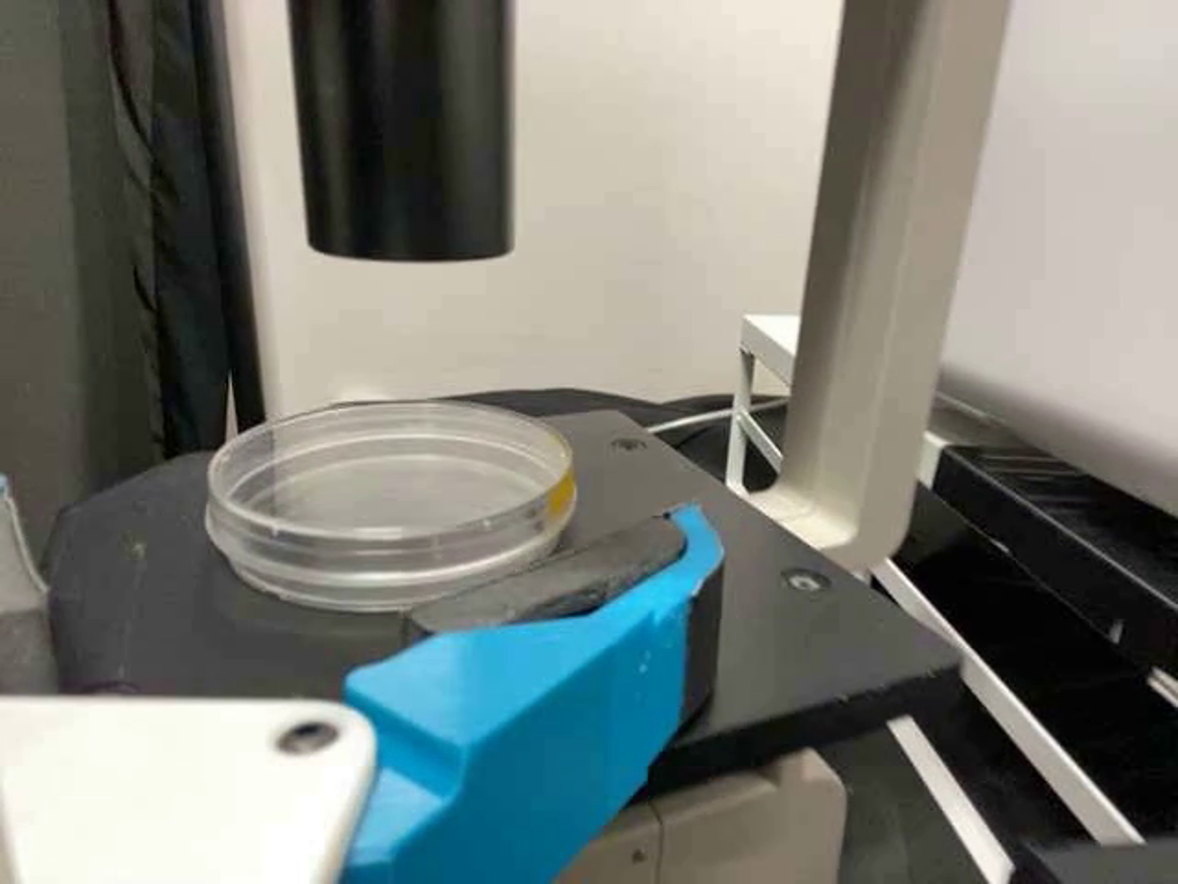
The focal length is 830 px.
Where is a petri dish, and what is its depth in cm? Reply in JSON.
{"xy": [396, 507], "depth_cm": 20.4}
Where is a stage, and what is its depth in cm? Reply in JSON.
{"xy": [792, 645], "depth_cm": 18.3}
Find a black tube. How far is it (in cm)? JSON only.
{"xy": [407, 139], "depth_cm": 15.5}
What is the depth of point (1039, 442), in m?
0.346
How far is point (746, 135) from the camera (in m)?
1.026
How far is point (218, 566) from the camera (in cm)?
20.4
